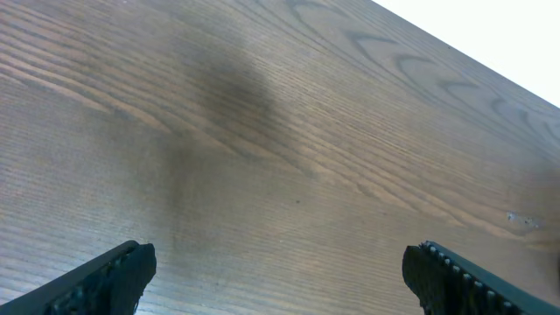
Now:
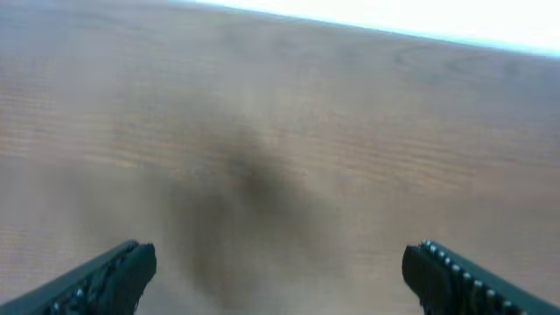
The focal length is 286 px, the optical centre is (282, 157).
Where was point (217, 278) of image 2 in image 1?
[168, 244]
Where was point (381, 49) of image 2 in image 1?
[386, 49]
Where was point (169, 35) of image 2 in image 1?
out of view
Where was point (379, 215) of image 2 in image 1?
[333, 216]
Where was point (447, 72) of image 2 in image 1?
[437, 91]
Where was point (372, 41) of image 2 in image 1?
[380, 37]
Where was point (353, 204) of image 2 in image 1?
[313, 200]
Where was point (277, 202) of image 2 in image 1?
[244, 183]
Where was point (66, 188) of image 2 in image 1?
[20, 115]
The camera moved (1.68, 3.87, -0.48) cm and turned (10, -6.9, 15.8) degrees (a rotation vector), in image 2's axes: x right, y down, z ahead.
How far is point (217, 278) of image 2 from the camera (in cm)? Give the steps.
Match in image 1: (168, 244)
Lens distortion: small
Corrected for the turn = (168, 244) rotated by (-10, 6.9, -15.8) degrees = (234, 323)
Parallax in y = 323 - 278 = 45 px
Pixels from centre = 323 - 157 = 166 px
Depth = (focal length · move down - pixels from centre · move ahead) / parallax = (286 · 3.87 - 166 · (-0.48)) / 45 = (1106.82 - (-79.68)) / 45 = 1186.5 / 45 = 26.4 cm
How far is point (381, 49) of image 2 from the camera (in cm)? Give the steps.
Match in image 1: (386, 49)
Lens distortion: small
Corrected for the turn = (386, 49) rotated by (-10, 6.9, -15.8) degrees = (392, 71)
Parallax in y = 71 - 49 = 22 px
Pixels from centre = 71 - 157 = -86 px
Depth = (focal length · move down - pixels from centre · move ahead) / parallax = (286 · 3.87 - (-86) · (-0.48)) / 22 = (1106.82 - 41.28) / 22 = 1065.54 / 22 = 48.4 cm
